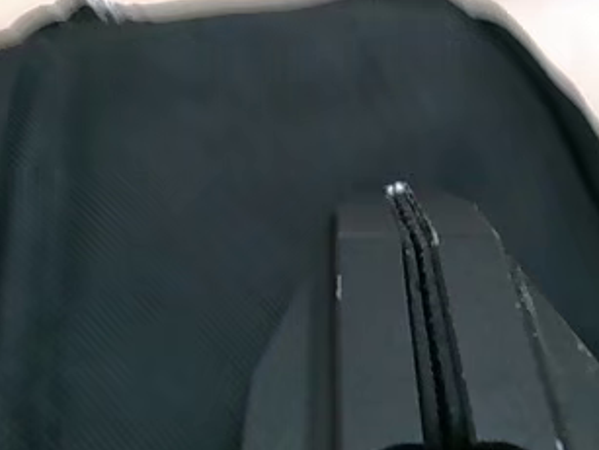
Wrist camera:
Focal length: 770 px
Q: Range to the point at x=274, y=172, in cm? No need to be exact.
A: I'd say 11 cm.
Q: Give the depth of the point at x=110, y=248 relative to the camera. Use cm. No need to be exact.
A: Approximately 10 cm.
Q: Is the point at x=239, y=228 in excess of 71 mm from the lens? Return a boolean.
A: True
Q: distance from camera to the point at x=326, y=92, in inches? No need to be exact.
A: Depth: 5 in.
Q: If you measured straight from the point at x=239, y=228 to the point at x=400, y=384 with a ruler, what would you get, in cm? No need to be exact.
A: They're about 5 cm apart.
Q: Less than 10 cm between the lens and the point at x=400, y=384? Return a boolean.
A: True
